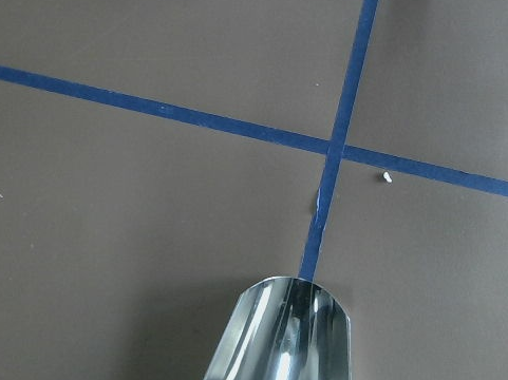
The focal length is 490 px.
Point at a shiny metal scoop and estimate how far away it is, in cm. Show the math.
Pixel: (283, 350)
Endpoints: (220, 341), (349, 341)
Apparent size = 349 - 220 = 129 px
Actual size: about 8.1 cm
Distance from the camera = focal length * actual size / apparent size = 490 * 8.1 / 129 = 30.8 cm
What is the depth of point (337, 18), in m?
0.344
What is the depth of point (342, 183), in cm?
33.1
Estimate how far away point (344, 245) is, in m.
0.327
